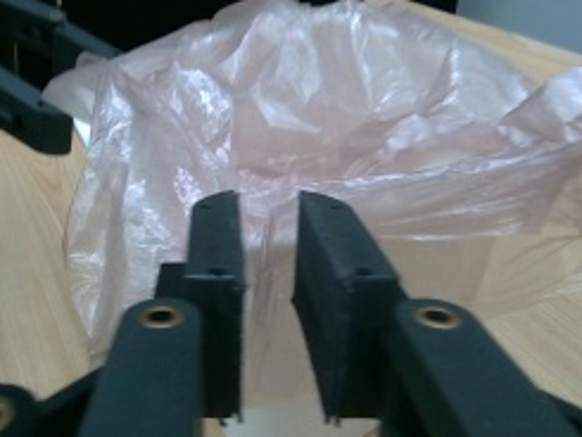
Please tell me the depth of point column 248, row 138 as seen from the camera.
6.2 in
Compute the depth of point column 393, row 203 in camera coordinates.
4.9 in
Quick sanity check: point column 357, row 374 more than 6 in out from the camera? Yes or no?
No
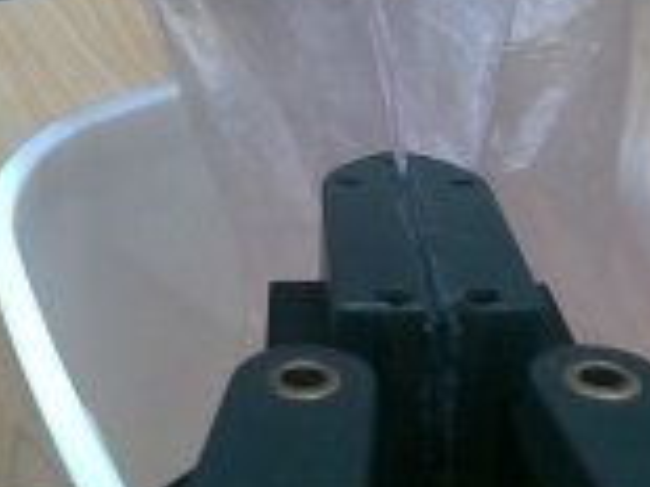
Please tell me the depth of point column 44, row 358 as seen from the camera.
5.7 in
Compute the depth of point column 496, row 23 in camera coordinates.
5.3 in
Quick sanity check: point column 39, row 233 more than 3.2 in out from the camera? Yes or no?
Yes
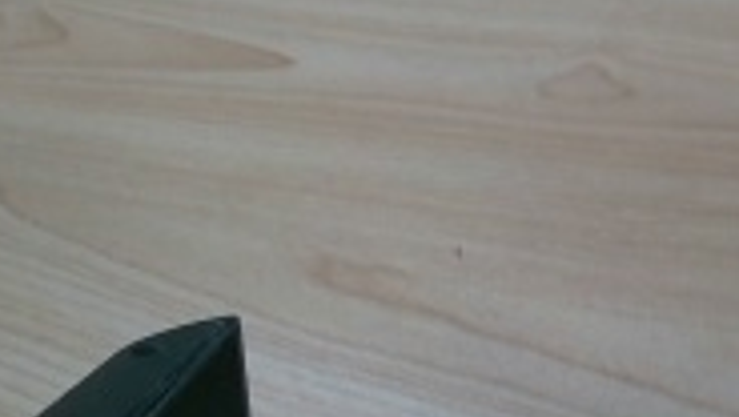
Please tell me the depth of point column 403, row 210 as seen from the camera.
7.2 in
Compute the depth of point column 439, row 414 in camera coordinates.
5.9 in
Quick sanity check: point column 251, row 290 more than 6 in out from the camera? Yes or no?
Yes
